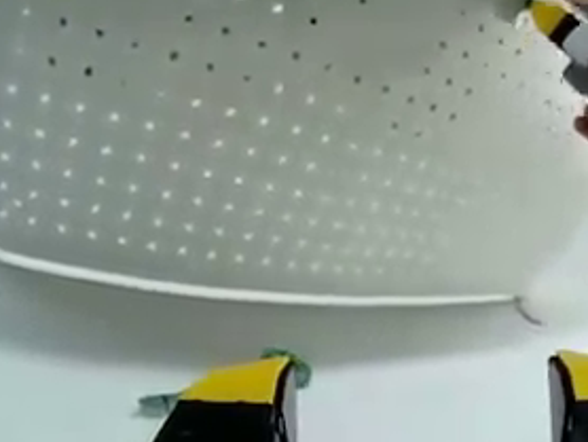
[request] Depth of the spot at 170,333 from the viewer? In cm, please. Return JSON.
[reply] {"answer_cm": 35.9}
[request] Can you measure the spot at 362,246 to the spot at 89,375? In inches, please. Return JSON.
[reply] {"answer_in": 10.8}
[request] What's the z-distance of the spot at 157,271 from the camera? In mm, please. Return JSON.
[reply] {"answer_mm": 378}
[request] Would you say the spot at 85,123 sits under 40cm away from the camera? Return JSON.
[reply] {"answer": true}
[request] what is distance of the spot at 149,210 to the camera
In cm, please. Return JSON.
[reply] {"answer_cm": 33.6}
